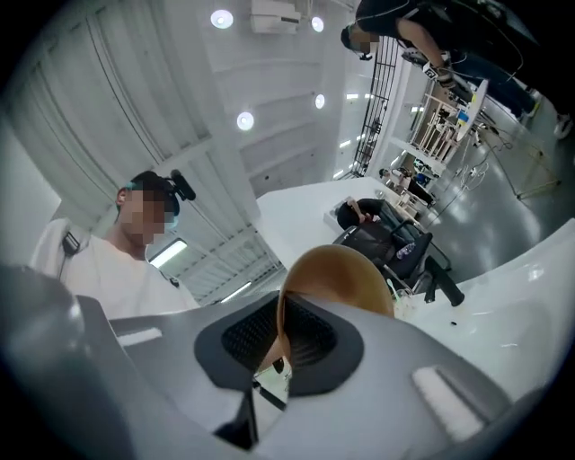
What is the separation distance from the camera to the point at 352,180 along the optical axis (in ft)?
13.532

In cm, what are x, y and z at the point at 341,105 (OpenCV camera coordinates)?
(272.9, -555.6, 489.8)

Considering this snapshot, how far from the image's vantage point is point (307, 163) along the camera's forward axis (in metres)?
7.270

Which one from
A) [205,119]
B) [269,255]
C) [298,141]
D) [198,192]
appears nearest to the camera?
[205,119]

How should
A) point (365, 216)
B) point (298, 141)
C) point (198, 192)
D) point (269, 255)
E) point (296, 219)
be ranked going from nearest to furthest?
1. point (198, 192)
2. point (365, 216)
3. point (296, 219)
4. point (269, 255)
5. point (298, 141)

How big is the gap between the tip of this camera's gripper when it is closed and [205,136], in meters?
1.914

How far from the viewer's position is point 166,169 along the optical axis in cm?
119.6

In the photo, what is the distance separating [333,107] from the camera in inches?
199.44

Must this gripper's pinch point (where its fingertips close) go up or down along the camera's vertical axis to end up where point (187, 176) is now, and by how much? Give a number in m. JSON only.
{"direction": "up", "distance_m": 0.678}

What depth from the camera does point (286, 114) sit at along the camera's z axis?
468.8 centimetres

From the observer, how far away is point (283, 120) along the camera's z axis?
484.5cm

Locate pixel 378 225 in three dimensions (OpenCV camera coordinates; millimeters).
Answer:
(1189, 29, 1501)

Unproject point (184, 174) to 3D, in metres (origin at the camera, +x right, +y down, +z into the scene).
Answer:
(-1.298, -0.641, 1.492)

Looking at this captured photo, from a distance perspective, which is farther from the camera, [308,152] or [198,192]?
[308,152]

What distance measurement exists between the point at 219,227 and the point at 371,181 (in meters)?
4.719

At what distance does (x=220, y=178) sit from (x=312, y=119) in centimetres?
599.3

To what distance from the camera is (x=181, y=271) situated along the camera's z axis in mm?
2519

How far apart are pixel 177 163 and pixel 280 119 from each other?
508.7cm

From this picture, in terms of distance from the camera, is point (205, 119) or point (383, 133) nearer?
point (205, 119)

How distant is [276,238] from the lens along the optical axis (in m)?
2.434

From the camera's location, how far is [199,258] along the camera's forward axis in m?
2.630

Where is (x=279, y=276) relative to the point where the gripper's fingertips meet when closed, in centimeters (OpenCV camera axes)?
(-14.6, 197.3, 491.0)

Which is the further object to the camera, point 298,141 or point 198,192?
point 298,141

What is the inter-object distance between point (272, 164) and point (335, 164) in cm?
419.7

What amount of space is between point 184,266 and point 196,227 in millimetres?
1087

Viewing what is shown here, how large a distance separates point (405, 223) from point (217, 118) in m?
2.144

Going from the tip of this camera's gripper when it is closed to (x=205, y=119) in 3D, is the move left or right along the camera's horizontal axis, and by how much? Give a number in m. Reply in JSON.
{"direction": "left", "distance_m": 0.786}
